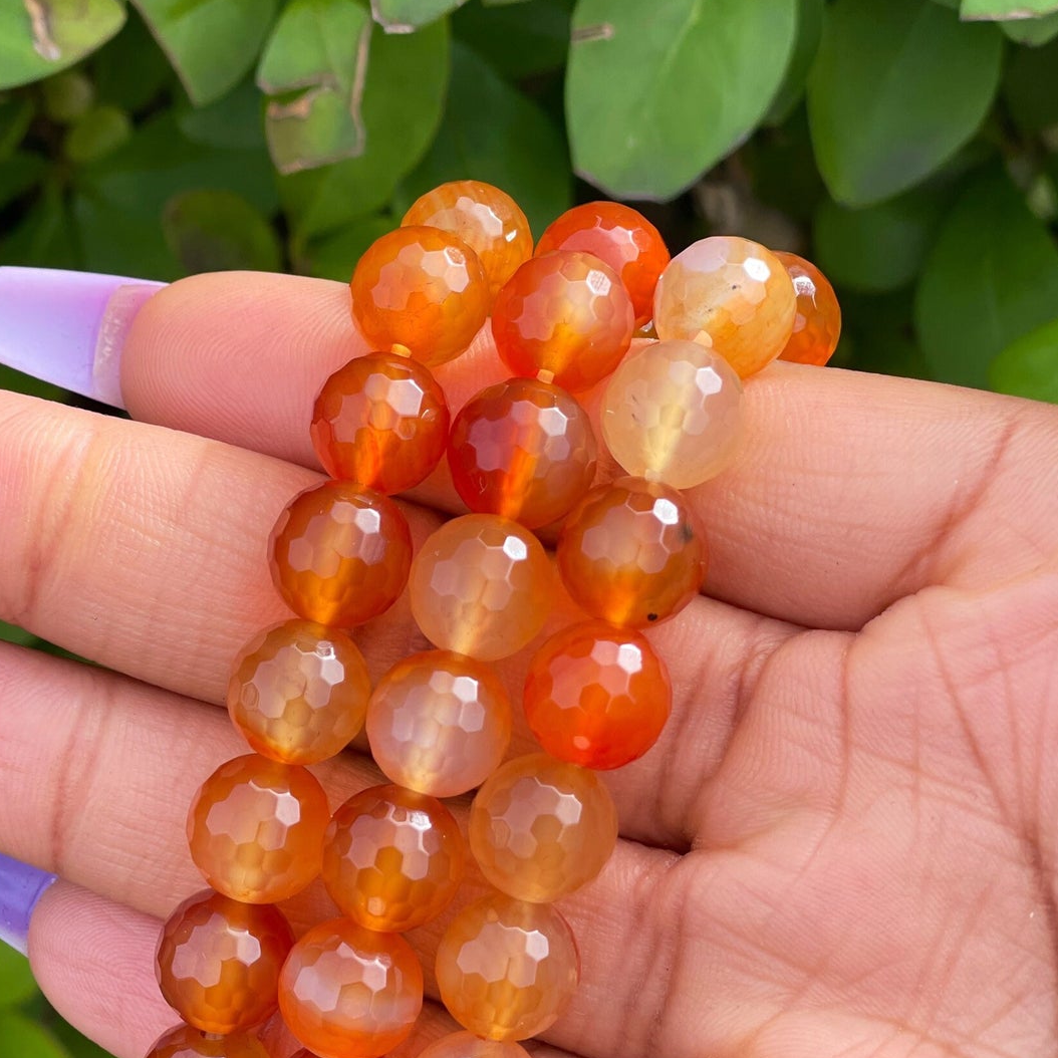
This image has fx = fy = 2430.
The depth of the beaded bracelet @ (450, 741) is 8 inches.
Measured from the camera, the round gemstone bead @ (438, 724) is 8 inches away.
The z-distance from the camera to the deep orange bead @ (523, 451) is 8 inches.
